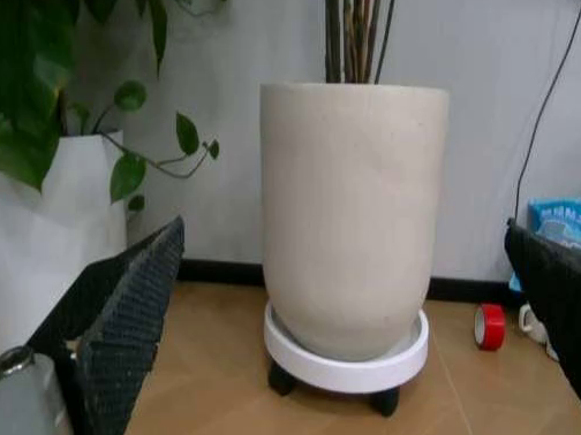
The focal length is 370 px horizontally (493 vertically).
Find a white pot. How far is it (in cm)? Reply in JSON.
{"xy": [352, 152], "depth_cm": 66.3}
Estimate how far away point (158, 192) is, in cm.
126.9
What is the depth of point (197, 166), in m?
1.196
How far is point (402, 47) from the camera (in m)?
1.126
